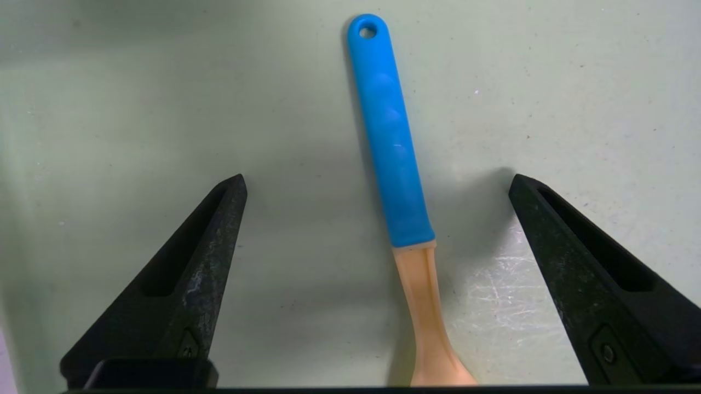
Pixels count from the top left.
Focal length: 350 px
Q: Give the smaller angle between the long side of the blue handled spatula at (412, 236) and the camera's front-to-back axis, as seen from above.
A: 17 degrees.
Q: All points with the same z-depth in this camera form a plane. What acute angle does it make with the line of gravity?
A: 82 degrees.
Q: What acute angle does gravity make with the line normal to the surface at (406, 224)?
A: 5 degrees.
